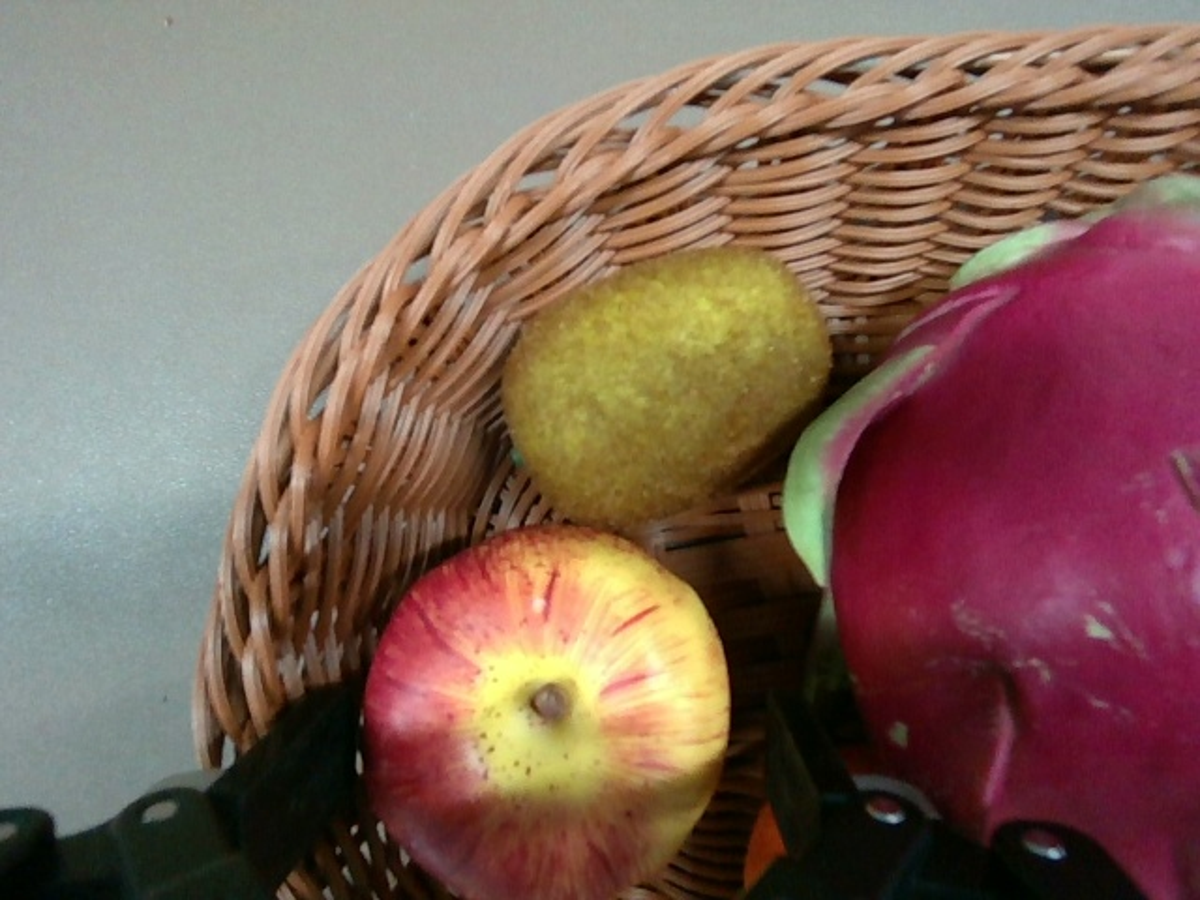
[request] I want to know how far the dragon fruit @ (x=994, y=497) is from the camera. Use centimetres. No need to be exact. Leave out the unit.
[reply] 10
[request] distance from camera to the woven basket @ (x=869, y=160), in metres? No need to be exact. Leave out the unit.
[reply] 0.15
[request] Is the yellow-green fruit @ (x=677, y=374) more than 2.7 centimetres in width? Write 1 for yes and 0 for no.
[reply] 1
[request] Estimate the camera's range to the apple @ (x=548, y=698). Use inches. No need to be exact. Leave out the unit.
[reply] 5
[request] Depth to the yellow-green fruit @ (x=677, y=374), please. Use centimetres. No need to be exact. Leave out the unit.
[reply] 13
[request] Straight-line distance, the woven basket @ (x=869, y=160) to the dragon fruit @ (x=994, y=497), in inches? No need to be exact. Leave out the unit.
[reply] 3
